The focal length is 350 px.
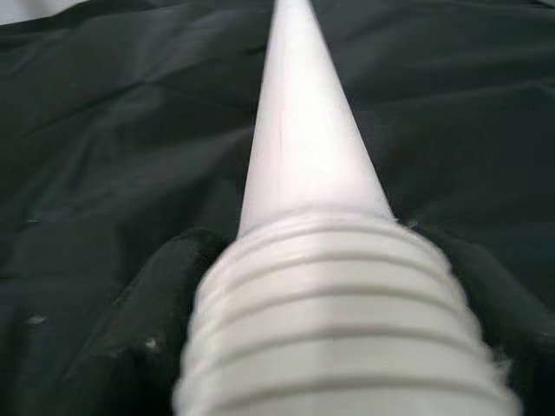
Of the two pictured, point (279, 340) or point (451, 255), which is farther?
point (451, 255)

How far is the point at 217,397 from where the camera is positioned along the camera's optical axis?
0.168 ft

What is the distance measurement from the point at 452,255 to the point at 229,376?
1.98 inches

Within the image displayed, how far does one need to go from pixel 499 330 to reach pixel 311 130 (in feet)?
0.197

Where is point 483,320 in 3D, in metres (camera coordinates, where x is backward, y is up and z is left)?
(-0.064, -0.022, -0.038)

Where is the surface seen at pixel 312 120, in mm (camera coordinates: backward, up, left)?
(-96, 22, -10)

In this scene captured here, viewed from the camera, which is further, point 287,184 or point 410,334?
point 287,184

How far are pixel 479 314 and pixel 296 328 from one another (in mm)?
37

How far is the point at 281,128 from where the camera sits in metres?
0.095

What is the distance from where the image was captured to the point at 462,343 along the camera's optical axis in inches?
2.21

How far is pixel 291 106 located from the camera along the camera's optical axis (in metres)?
0.103

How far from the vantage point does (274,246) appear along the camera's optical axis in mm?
61

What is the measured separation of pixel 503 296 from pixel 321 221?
37mm

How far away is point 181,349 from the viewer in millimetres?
60

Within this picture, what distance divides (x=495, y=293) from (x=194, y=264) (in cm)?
5.8

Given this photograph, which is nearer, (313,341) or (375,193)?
(313,341)

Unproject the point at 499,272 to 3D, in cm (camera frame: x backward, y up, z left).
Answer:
(-6.8, -1.4, -4.3)

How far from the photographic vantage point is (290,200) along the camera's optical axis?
0.244 ft

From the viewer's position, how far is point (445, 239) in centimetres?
7.6

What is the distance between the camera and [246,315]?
0.188ft
